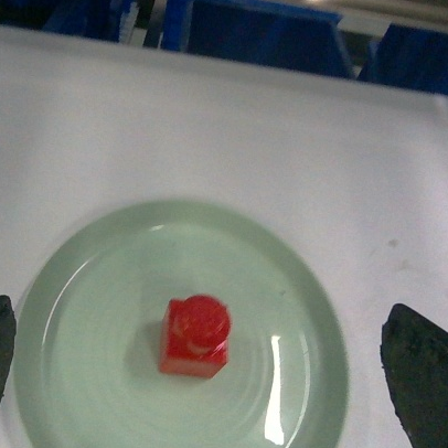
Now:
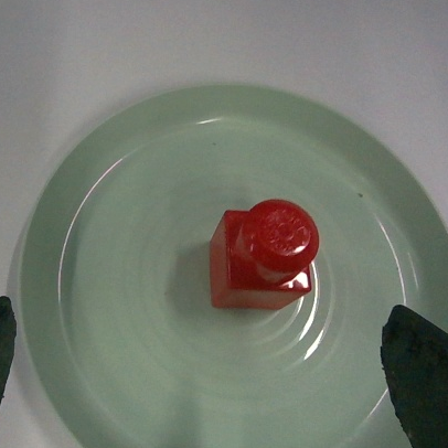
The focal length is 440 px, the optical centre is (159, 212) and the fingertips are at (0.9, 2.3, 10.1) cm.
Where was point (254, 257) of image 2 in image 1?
[185, 335]
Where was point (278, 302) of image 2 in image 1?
[206, 372]
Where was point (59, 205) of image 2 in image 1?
[48, 284]
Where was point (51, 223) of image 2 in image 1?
[41, 299]
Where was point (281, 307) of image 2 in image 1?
[210, 376]
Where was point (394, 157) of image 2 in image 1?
[307, 265]
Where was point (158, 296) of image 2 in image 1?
[118, 361]
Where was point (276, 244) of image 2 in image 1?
[201, 326]
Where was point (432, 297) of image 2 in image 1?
[327, 381]
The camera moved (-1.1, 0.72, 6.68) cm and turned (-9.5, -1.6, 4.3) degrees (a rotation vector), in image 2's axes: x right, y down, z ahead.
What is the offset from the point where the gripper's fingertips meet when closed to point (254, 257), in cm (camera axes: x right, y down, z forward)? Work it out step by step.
Match in image 1: (185, 335)
Lens distortion: small
Without the rotation = (185, 335) rotated by (9.5, 1.6, -4.3) degrees = (203, 257)
Shift in x = 203 − 254 = -51 px
Pixels from centre = 203 − 159 = 44 px
Depth = (focal length × move right − pixels from centre × move ahead) / shift = (440 × (-1.1) − 44 × 6.68) / (-51) = (-484 − 293.92) / (-51) = -777.92 / (-51) = 15.3 cm
Right of the camera = (x − centre x) × depth / focal length = (254 − 159) × 15.3 / 440 = 3.3 cm
Down from the camera = (y − centre y) × depth / focal length = (257 − 212) × 15.3 / 440 = 1.6 cm
From the fingertips = (right, down, depth) − fingertips = (3.3, 1.6, 15.3) − (0.9, 2.3, 10.1) = (2.4, -0.7, 5.2) cm
Would the fingertips close on that exact spot? no
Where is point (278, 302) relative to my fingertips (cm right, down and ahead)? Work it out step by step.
Match in image 1: (206, 372)
Lens distortion: small
Without the rotation = (206, 372) rotated by (9.5, 1.6, -4.3) degrees = (225, 290)
Shift in x = 225 − 278 = -53 px
Pixels from centre = 225 − 159 = 66 px
Depth = (focal length × move right − pixels from centre × move ahead) / shift = (440 × (-1.1) − 66 × 6.68) / (-53) = (-484 − 440.88) / (-53) = -924.88 / (-53) = 17.5 cm
Right of the camera = (x − centre x) × depth / focal length = (278 − 159) × 17.5 / 440 = 4.7 cm
Down from the camera = (y − centre y) × depth / focal length = (302 − 212) × 17.5 / 440 = 3.6 cm
From the fingertips = (right, down, depth) − fingertips = (4.7, 3.6, 17.5) − (0.9, 2.3, 10.1) = (3.8, 1.3, 7.4) cm
Would the fingertips close on that exact spot? no
